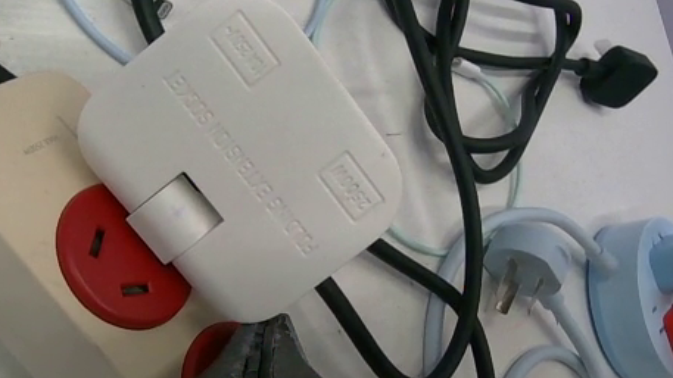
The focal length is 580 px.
The large white adapter @ column 252, row 174 less wide than 4 cm? Reply YES or NO.

NO

Distance between the large white adapter @ column 252, row 174 and the plug @ column 616, row 80 please
Report lengths in centimeters.

~32.3 cm

Which of the two, the large white adapter @ column 252, row 174 or the plug @ column 616, row 80, is further from the camera?

The plug

